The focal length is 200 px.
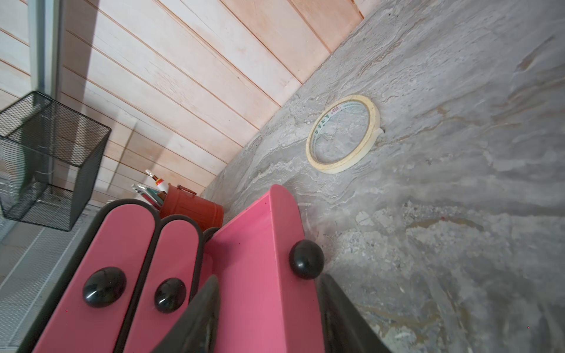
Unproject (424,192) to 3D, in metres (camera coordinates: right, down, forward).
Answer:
(0.114, 0.013, 0.147)

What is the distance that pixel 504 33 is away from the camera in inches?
5.75

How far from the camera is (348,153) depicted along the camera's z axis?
8.63 inches

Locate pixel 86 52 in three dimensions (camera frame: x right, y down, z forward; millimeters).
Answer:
(-359, -220, 381)

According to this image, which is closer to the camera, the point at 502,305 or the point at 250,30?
the point at 502,305

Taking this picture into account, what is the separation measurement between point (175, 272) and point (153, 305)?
0.036 meters

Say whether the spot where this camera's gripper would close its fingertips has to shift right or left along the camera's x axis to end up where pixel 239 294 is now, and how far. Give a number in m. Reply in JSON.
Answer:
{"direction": "left", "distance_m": 0.041}

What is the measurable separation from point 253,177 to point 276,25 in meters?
0.251

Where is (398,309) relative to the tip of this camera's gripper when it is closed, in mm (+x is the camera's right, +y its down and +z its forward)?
(86, 34, 37)

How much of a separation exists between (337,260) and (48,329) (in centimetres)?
23.7

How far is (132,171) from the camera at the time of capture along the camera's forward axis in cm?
61.1

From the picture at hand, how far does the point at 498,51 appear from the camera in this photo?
14.5 centimetres

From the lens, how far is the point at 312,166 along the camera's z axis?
259 millimetres

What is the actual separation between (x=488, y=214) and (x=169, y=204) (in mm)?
385

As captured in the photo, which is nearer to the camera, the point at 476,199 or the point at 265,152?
the point at 476,199

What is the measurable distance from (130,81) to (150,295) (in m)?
0.410

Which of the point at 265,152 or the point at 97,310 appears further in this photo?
the point at 265,152

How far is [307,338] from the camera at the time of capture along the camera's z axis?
0.144m

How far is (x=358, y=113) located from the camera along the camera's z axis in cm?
23.0

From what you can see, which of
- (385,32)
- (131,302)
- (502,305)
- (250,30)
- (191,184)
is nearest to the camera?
(502,305)

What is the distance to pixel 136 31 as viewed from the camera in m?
0.356

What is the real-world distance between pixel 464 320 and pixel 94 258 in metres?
0.291

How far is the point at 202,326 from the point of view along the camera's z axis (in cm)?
7.4

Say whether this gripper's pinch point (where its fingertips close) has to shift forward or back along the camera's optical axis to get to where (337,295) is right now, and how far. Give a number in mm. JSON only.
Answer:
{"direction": "back", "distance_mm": 20}

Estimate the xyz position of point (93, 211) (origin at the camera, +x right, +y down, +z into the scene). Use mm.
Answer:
(-591, 117, 657)

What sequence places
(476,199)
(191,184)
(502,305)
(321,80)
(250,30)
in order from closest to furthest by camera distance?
(502,305), (476,199), (321,80), (250,30), (191,184)

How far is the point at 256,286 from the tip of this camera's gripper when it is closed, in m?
0.162
